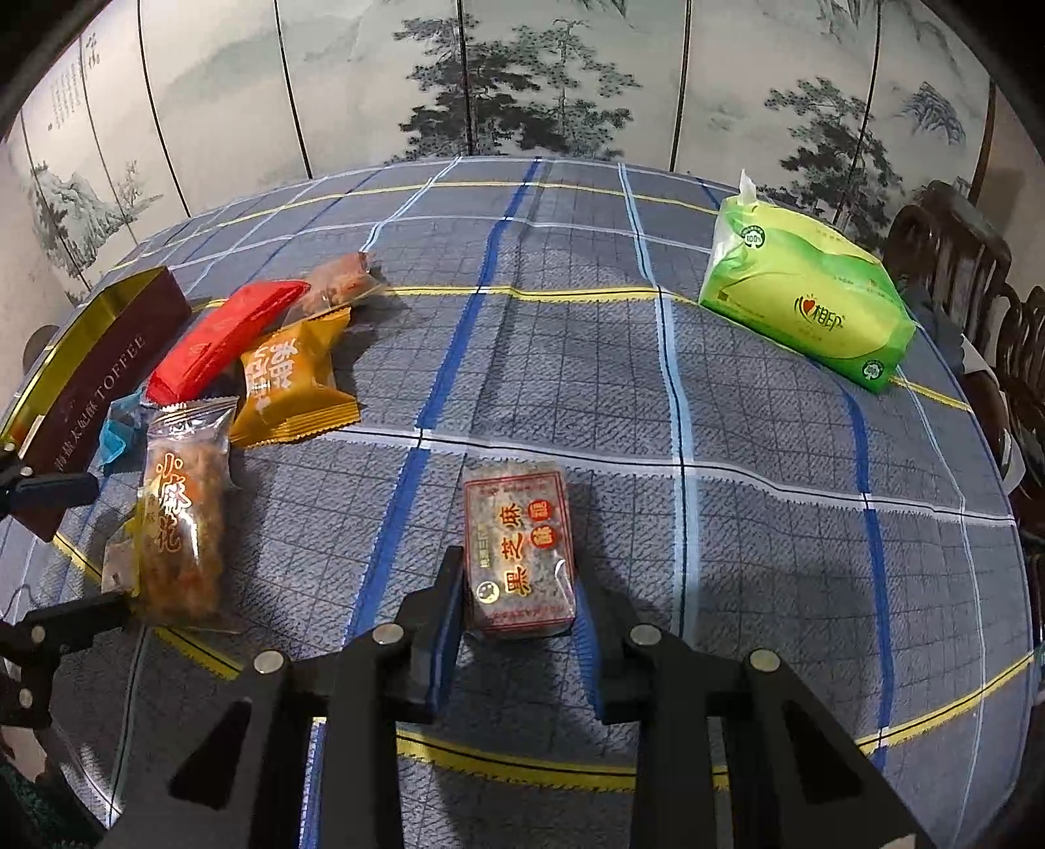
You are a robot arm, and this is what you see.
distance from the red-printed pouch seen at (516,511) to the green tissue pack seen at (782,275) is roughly 18.6 centimetres
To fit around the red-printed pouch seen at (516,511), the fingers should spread 3.0 centimetres.
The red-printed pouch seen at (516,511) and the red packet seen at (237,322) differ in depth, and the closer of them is the red-printed pouch.
